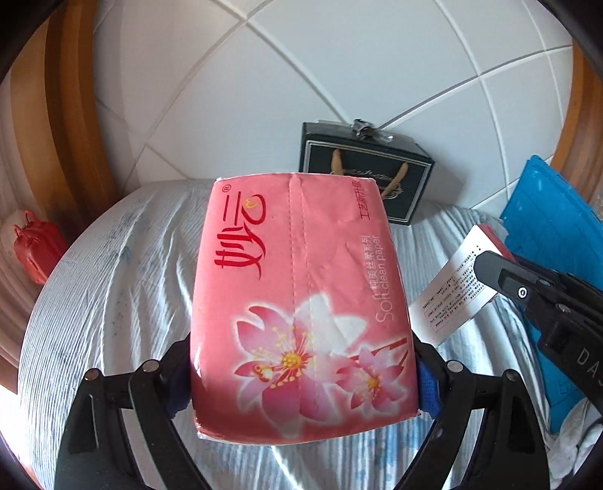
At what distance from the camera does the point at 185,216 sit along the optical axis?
455 millimetres

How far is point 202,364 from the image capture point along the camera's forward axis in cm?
6.8

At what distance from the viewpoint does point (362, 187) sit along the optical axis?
101mm

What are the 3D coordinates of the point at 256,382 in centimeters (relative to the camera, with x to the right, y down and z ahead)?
(-1.4, 4.2, 6.7)

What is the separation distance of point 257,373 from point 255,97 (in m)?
0.537

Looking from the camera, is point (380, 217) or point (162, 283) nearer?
point (380, 217)

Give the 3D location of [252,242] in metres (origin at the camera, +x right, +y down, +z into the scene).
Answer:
(-0.018, -0.004, 0.087)

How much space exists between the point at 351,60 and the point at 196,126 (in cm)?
39.3

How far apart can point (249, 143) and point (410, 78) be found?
424 mm

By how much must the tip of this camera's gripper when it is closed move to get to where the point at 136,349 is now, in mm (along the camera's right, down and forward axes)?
(-235, 103, 121)

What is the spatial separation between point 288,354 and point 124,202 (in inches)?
25.58

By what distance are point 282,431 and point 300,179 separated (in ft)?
0.329

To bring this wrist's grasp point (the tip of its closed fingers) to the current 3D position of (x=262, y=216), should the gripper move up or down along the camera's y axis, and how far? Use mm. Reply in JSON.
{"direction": "up", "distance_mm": 50}

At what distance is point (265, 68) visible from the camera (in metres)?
0.377

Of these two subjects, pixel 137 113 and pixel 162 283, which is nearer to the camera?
pixel 162 283

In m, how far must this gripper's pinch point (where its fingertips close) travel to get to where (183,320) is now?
0.246

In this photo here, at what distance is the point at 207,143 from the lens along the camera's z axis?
502 mm

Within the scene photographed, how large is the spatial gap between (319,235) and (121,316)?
1.209ft

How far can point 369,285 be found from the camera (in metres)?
0.082

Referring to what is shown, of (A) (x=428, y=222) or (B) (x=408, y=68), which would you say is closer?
(B) (x=408, y=68)

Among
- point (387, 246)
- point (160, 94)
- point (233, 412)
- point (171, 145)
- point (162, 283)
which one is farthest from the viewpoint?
point (171, 145)

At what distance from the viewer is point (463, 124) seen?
0.427m

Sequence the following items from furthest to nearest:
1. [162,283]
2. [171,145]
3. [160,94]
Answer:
[171,145] > [160,94] > [162,283]

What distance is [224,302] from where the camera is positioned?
0.077m

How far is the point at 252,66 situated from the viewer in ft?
1.221

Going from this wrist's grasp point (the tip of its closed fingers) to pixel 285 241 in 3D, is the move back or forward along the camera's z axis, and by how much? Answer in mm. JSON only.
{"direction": "back", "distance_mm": 43}

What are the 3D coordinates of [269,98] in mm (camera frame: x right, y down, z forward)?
(-69, -348, 431)
